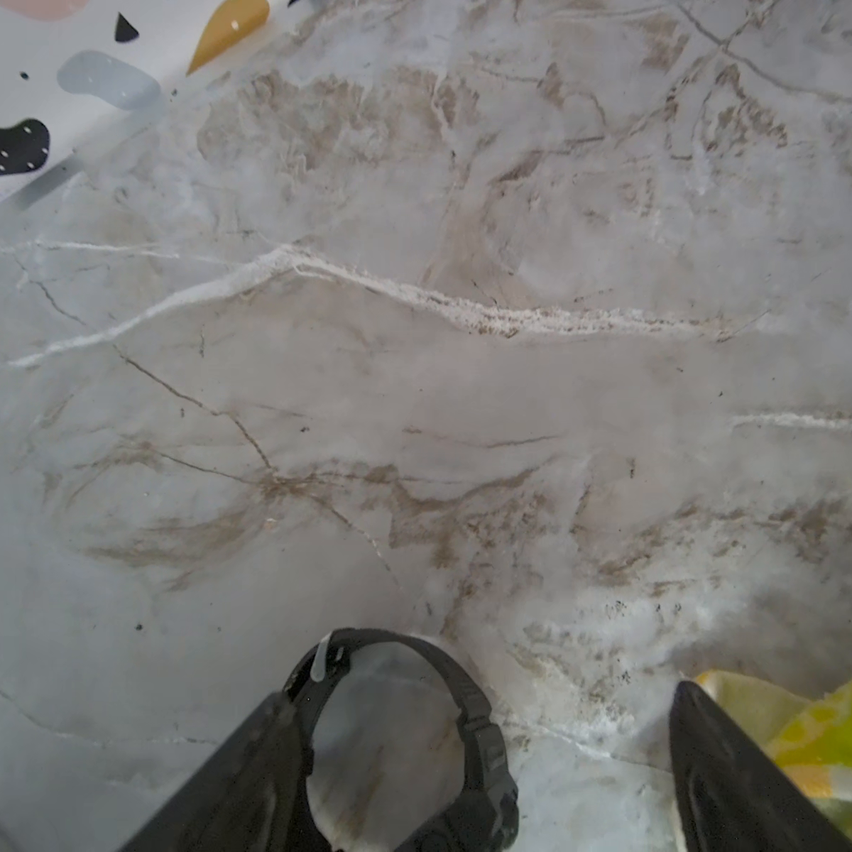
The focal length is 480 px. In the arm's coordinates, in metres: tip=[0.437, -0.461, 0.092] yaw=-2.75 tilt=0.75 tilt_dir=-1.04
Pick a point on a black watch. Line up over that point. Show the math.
Black watch: at (481, 738)
Going straight down, the gripper lands at: (500, 657)
Offset right in the image ~ -0.004 m
Offset up in the image ~ -0.019 m
Image right, in the arm's axes = (cos(yaw), sin(yaw)) = (cos(-2.75), sin(-2.75)) = (-0.924, -0.382)
Image up, in the arm's axes = (-sin(yaw), cos(yaw)) = (0.382, -0.924)
Move = offset right * image right + offset up * image up = -0.004 * (-0.924, -0.382) + (-0.019) * (0.382, -0.924) = (-0.004, 0.019) m
Goal = tip + move = (0.437, -0.461) + (-0.004, 0.019) = (0.433, -0.442) m
Length of the move = sqrt((-0.004)**2 + 0.019**2) = 0.019 m
Lined up already (within 0.02 m)? 0.019 < 0.02, so yes
